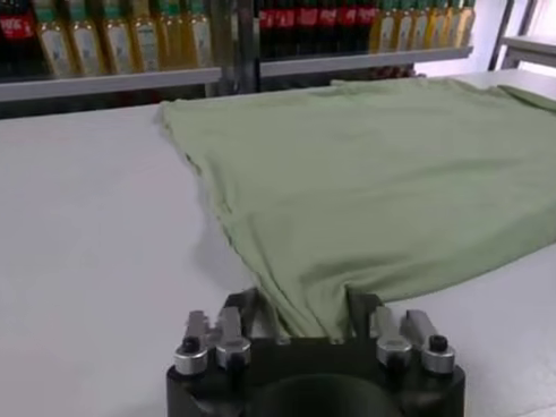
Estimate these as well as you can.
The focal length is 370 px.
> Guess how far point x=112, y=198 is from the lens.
34.2 cm
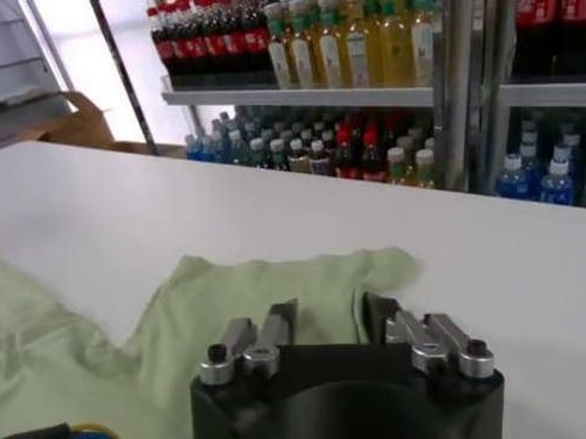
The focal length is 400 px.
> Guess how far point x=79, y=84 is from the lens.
279.7 cm
